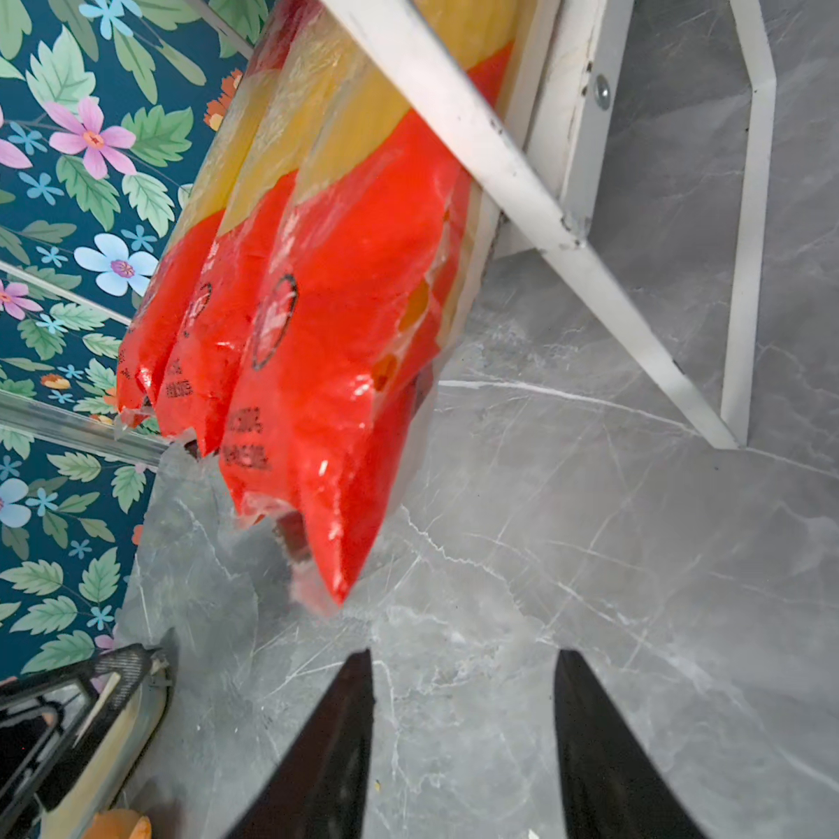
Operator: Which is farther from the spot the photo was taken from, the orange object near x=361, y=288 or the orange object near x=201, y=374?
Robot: the orange object near x=201, y=374
